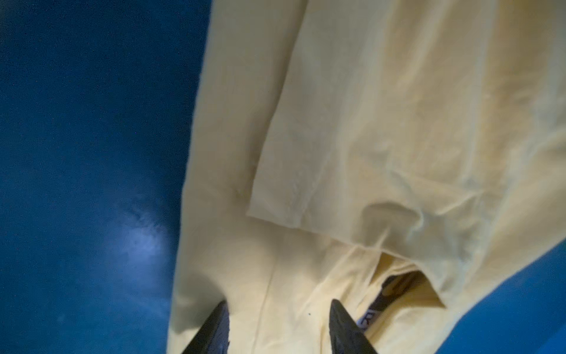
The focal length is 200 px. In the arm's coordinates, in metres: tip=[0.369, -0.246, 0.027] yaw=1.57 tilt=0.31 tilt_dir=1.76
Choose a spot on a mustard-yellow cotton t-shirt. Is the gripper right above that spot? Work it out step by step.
Mustard-yellow cotton t-shirt: at (382, 122)
Going straight down, the gripper lands at: (273, 281)
Offset right in the picture ~ 0.051 m
Offset up in the picture ~ 0.072 m
Picture right, in the arm's axes = (cos(yaw), sin(yaw)) = (cos(1.57), sin(1.57)) = (0.001, 1.000)
Picture up, in the arm's axes = (-sin(yaw), cos(yaw)) = (-1.000, 0.001)
Move = offset right * picture right + offset up * picture up = 0.051 * (0.001, 1.000) + 0.072 * (-1.000, 0.001) = (-0.072, 0.051) m
Goal = tip + move = (0.369, -0.246) + (-0.072, 0.051) = (0.297, -0.195) m
Distance to move = sqrt((-0.072)**2 + 0.051**2) = 0.088 m
Lined up (within 0.02 m)? 0.088 >= 0.02, so no
